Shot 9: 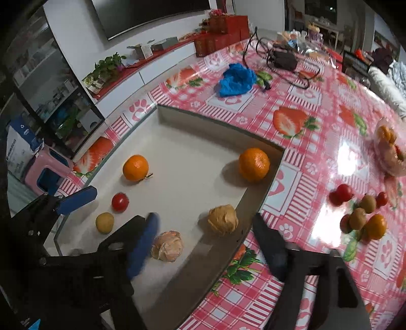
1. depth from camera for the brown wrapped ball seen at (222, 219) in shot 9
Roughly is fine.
14 centimeters.
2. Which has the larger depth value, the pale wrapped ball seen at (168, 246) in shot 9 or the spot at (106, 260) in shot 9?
The pale wrapped ball seen at (168, 246) in shot 9.
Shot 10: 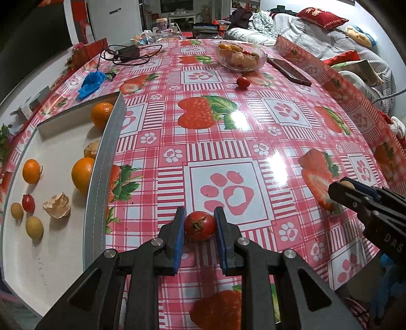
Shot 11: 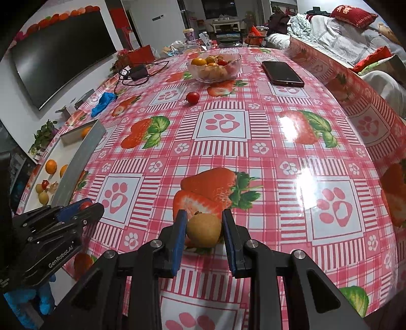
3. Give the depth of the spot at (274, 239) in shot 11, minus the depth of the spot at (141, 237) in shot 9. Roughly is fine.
3 centimeters.
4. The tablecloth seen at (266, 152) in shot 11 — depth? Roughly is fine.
17 centimeters.
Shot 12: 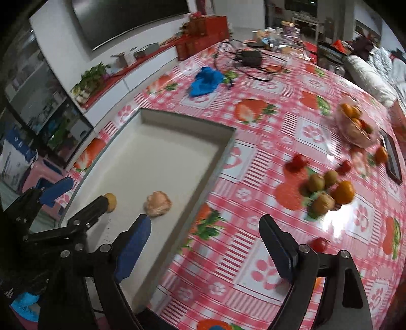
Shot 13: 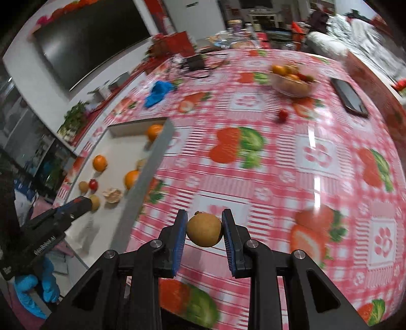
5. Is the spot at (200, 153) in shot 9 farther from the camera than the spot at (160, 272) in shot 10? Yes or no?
Yes.
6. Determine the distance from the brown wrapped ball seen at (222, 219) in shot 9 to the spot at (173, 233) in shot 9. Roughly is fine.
5 centimeters.
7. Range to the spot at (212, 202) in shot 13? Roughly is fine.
19 centimeters.
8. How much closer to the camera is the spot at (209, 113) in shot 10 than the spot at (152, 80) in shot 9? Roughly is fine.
122 centimeters.
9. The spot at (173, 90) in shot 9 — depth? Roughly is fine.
28 centimeters.
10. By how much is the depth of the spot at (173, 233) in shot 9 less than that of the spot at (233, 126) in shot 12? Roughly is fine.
12 centimeters.
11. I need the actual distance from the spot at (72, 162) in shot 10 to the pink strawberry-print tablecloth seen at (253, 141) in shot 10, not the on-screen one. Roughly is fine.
23 centimeters.
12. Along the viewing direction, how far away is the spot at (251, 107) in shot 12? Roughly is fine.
28 centimeters.
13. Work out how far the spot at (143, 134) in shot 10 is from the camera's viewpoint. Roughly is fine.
17 centimeters.
